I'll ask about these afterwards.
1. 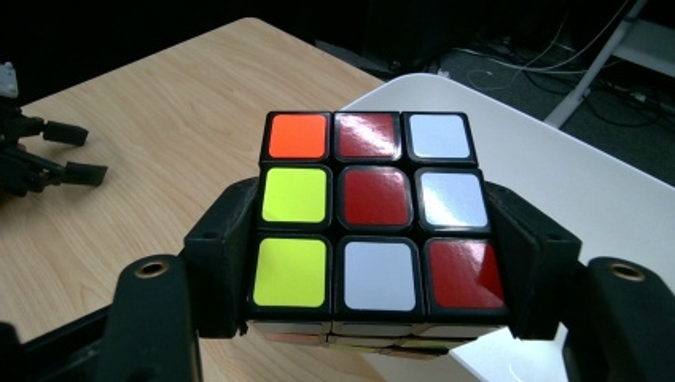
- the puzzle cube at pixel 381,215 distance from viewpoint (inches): 3.4
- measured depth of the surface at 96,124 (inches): 18.0
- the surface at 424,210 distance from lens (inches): 3.4
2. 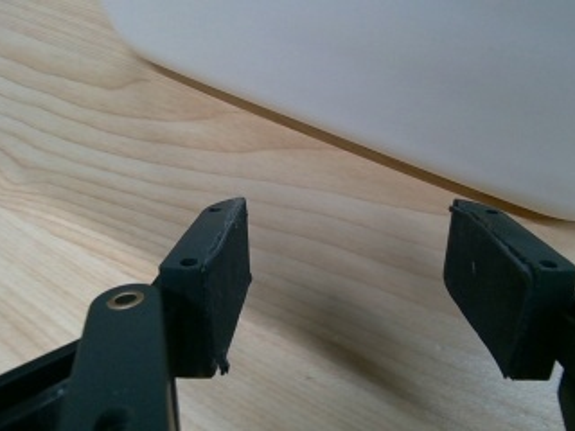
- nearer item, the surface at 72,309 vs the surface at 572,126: surface at 572,126
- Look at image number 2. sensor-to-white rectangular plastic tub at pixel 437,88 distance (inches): 4.4
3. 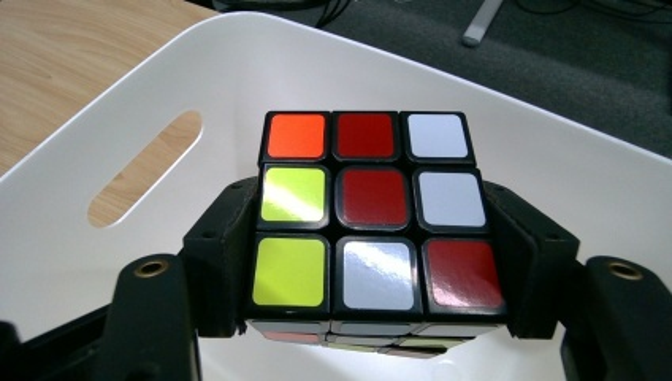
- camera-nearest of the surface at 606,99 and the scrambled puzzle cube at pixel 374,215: scrambled puzzle cube at pixel 374,215
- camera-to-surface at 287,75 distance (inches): 8.1
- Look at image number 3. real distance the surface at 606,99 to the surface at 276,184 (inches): 59.5
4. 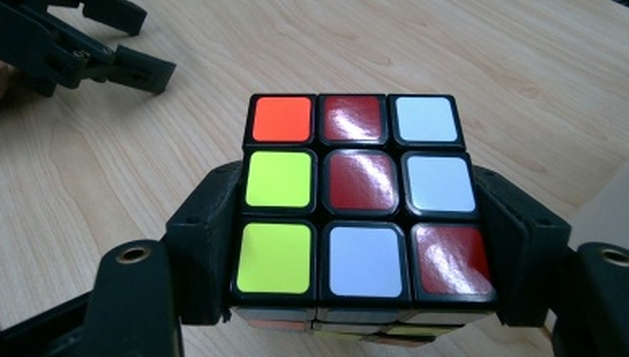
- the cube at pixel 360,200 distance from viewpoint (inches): 3.4
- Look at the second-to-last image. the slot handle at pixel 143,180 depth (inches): 12.1
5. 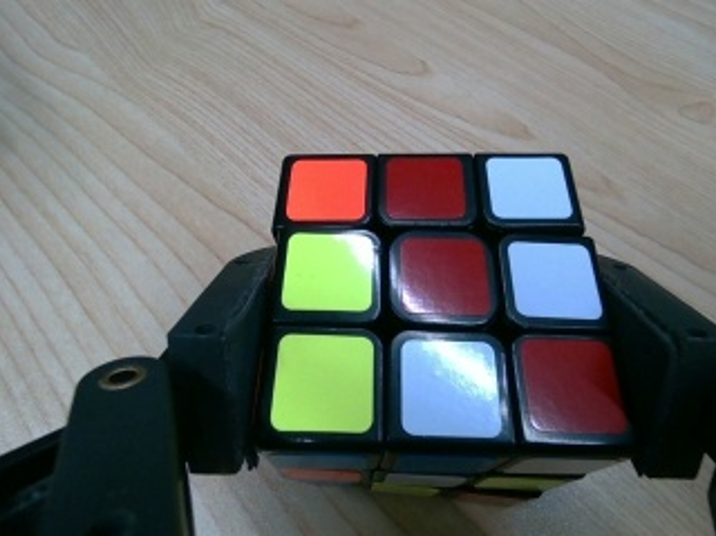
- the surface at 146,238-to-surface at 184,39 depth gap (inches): 2.0
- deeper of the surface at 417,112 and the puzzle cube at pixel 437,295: surface at 417,112
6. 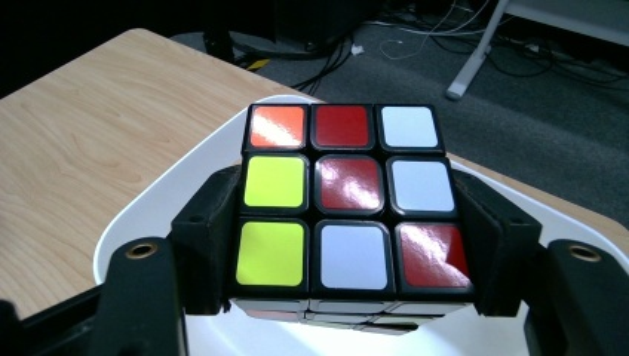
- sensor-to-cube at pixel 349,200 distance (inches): 3.4
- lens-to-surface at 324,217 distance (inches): 3.4
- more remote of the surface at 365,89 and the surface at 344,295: surface at 365,89
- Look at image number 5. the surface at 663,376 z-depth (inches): 2.6
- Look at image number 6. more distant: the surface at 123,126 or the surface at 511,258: surface at 123,126
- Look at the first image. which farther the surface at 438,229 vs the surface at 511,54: surface at 511,54
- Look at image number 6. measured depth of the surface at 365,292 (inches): 3.0
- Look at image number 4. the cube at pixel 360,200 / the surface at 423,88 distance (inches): 7.9
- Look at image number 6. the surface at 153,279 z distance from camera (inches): 2.3
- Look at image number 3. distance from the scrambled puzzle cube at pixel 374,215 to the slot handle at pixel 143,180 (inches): 11.3
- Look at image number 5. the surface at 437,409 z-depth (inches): 2.9
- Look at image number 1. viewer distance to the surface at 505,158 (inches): 11.1
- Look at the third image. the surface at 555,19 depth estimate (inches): 56.1
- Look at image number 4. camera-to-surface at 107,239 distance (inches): 7.6
